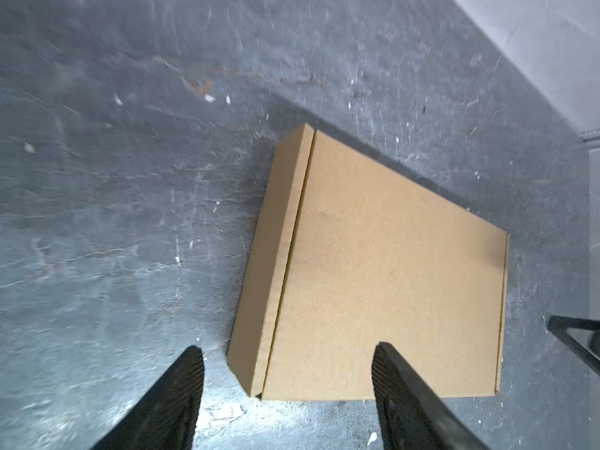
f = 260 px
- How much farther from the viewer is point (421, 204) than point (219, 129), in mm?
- My estimate is 39 mm.
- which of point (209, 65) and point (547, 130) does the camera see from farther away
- Point (547, 130) is the more distant one.
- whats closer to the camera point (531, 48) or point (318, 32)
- Point (318, 32), I think.
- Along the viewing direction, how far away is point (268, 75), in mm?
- Estimated at 211 mm.
